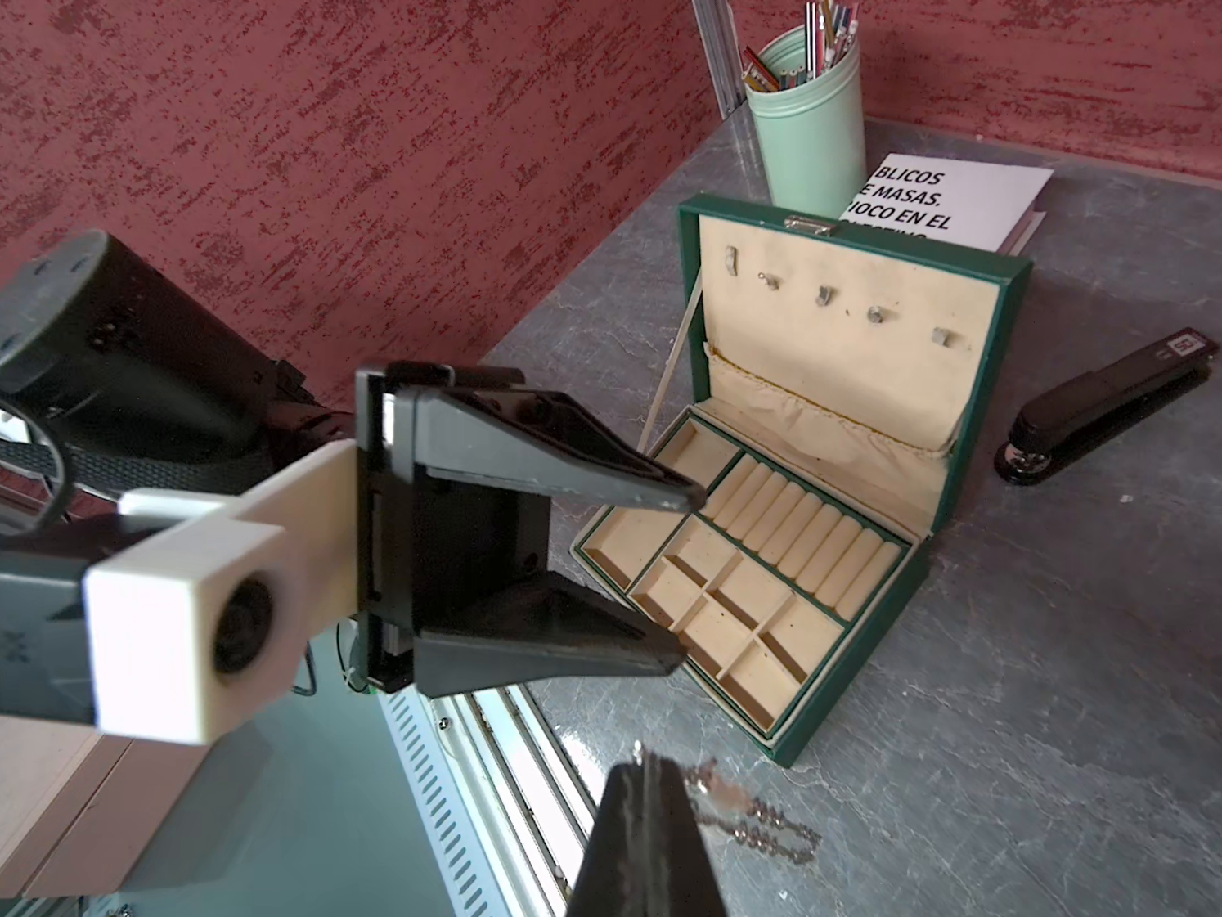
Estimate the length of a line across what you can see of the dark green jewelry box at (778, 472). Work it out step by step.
Real size: about 23.0 cm
Edges: (664, 436), (942, 524)
Size in pixels = sqrt((942 - 664)^2 + (524 - 436)^2) = 292 px
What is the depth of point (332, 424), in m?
0.217
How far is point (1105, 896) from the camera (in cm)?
30.3
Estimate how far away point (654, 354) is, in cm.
63.9
